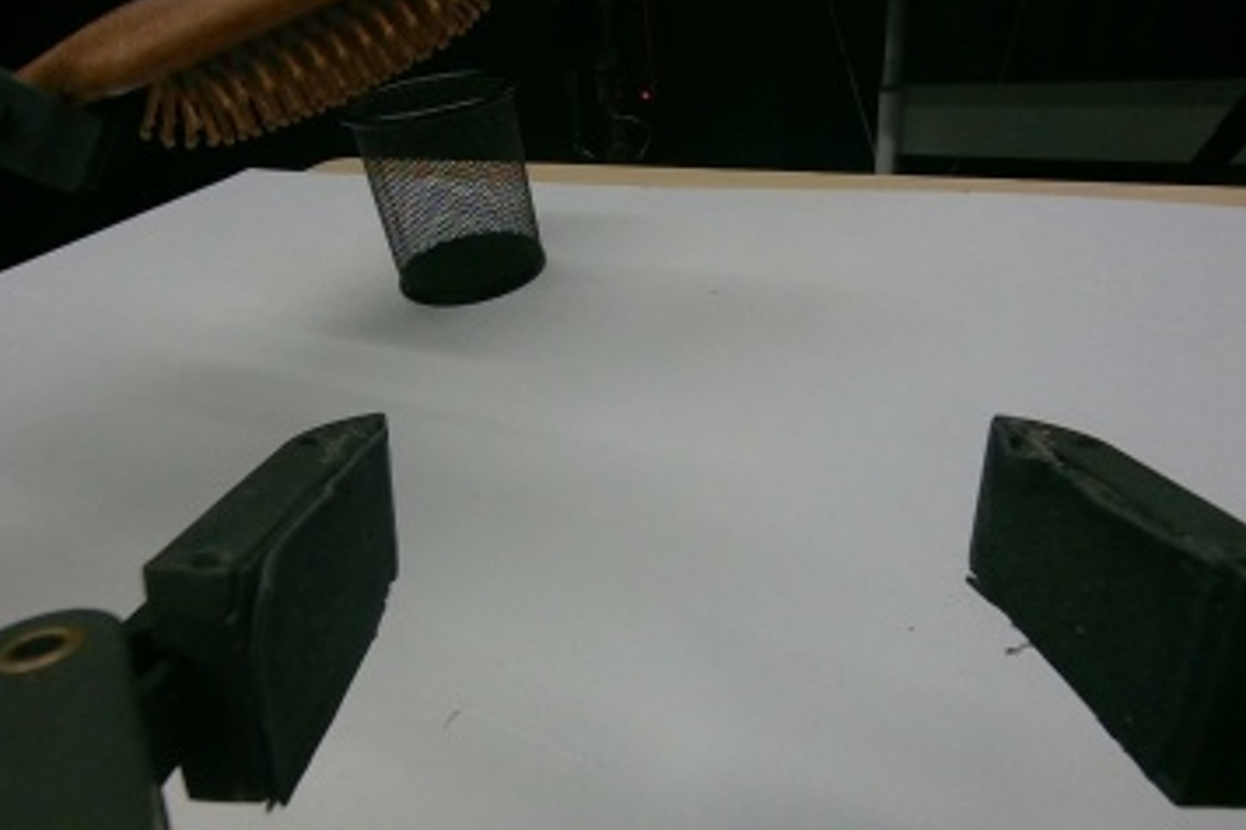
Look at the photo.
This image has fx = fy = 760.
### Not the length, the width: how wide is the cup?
7.7 centimeters.

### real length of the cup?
12.5 centimeters.

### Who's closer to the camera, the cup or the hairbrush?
The hairbrush.

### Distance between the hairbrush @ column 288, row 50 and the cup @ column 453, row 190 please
15.7 centimeters.

